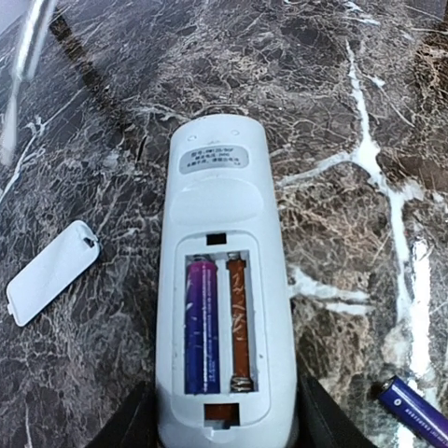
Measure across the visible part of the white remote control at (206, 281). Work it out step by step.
True span ≈ 4.3 cm
Edge pixels: (158, 283), (287, 280)
Span in the image = √((287 − 158)² + (283 − 280)²) = 129 px
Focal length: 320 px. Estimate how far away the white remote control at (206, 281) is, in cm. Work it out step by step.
Distance from the camera = focal length × true span / span in the image = 320 × 4.3 / 129 = 10.7 cm
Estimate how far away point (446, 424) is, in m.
0.07
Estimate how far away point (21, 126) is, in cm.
22.0
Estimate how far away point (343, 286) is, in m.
0.11
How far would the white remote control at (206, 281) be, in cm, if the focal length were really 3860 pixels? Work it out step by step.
Distance from the camera = focal length × true span / span in the image = 3860 × 4.3 / 129 = 128.7 cm
